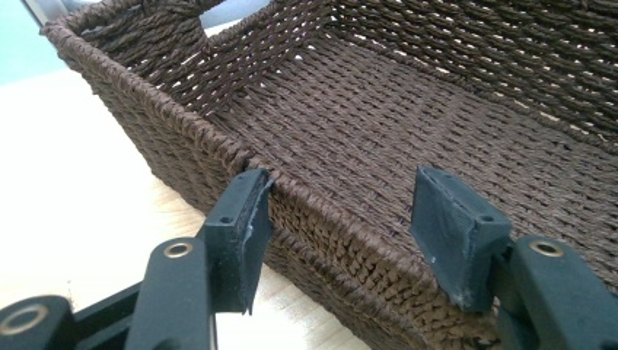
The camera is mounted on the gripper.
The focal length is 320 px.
(1) What is the distance between the camera and the spot at pixel (369, 299) (centimeters)? Round it.
Solution: 12
(2) Where in the image can you see the basket?
Solution: (408, 118)
(3) Say which is more distant from the camera: the table at (75, 181) or the spot at pixel (494, 333).
Solution: table at (75, 181)
(4) Give me the range from the camera to the spot at pixel (251, 266). [centimeters] Round it.
Solution: 8
